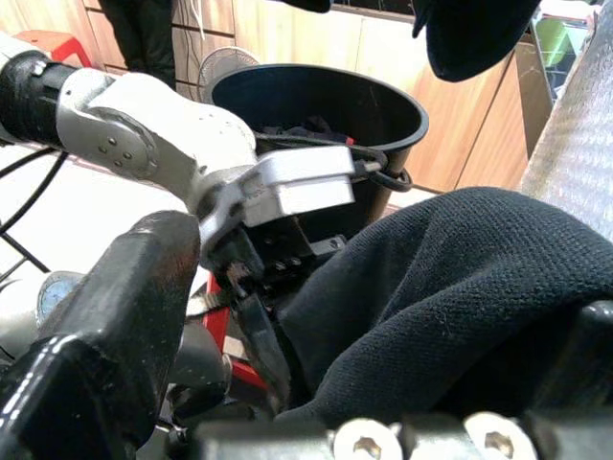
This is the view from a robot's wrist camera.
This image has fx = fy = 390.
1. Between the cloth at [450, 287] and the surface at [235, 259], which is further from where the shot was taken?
the surface at [235, 259]
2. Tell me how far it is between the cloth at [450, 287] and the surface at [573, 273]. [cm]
about 2.0 centimeters
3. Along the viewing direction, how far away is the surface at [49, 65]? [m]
about 0.225 meters
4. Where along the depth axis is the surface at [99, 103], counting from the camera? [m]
about 0.209 meters
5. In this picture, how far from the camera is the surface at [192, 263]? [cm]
about 8.8 centimeters
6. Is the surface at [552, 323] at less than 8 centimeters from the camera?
yes
